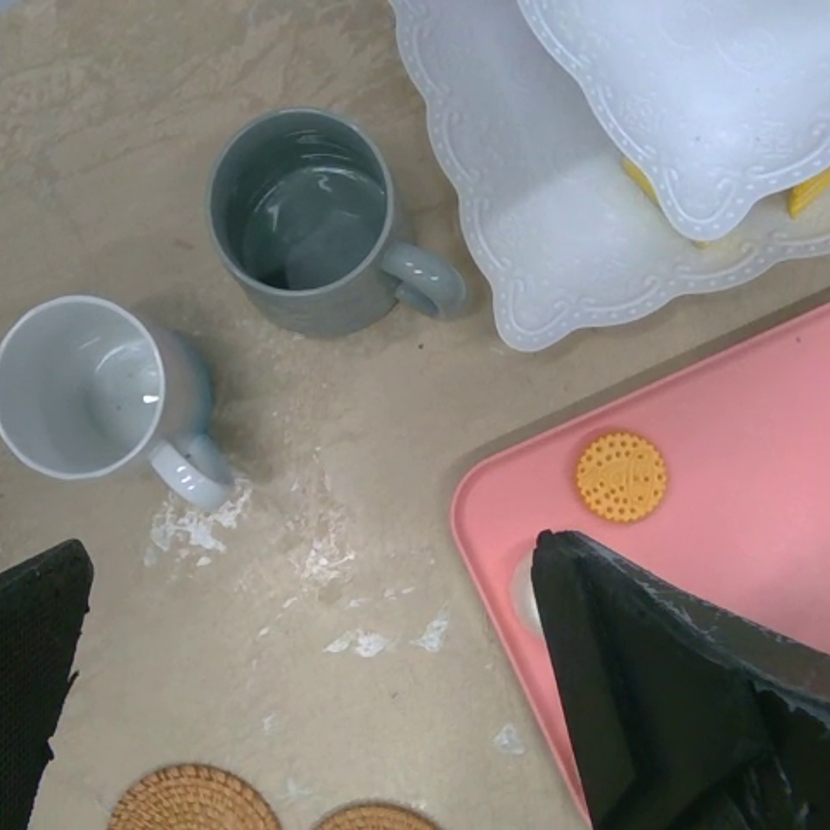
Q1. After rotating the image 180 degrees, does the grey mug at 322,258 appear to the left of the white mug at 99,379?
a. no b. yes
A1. b

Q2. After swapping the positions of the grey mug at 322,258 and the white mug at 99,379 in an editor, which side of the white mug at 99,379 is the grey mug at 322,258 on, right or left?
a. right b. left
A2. b

